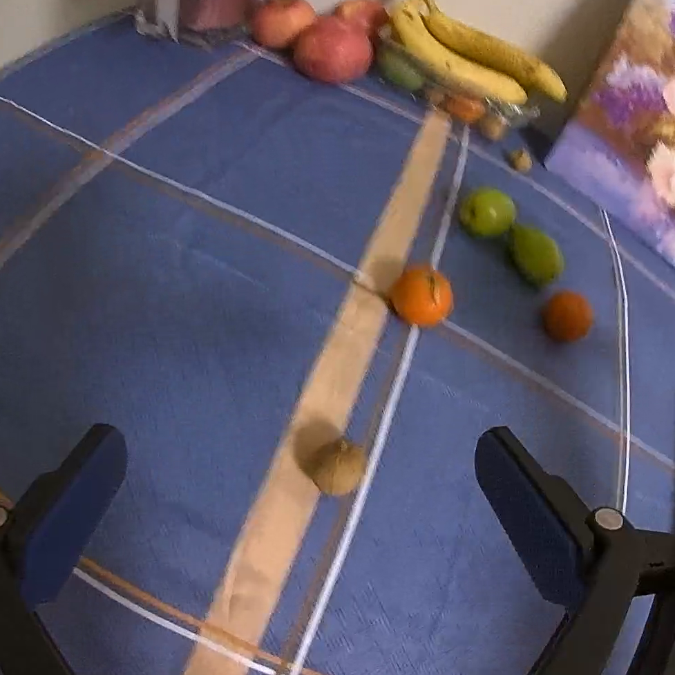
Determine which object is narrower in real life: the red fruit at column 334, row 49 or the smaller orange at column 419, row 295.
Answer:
The smaller orange
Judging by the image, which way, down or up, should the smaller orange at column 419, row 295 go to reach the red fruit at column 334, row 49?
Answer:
Up
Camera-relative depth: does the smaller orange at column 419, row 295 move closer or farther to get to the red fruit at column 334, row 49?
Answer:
Farther
